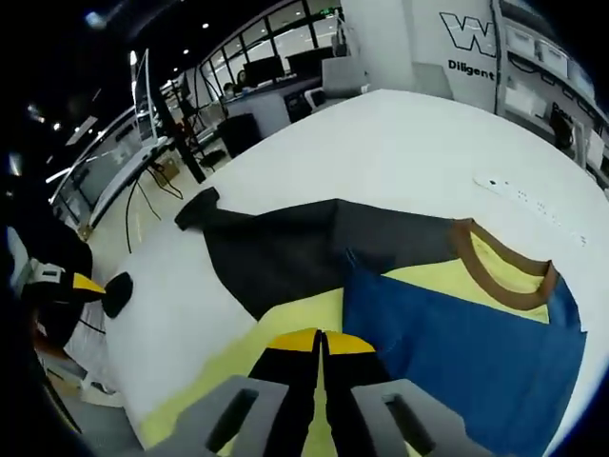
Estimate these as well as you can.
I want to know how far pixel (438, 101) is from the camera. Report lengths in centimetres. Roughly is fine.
50 cm

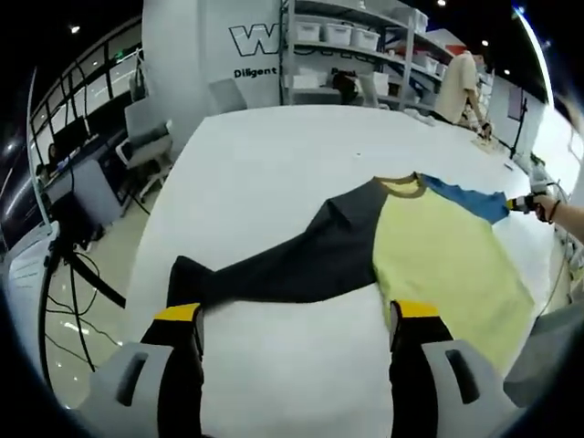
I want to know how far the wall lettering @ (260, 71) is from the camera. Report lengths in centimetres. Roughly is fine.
188 cm

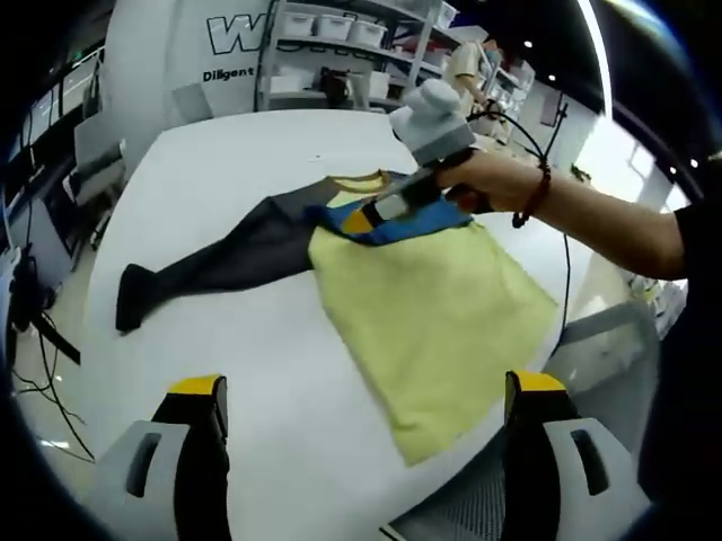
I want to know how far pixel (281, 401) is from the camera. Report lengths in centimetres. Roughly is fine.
17 cm

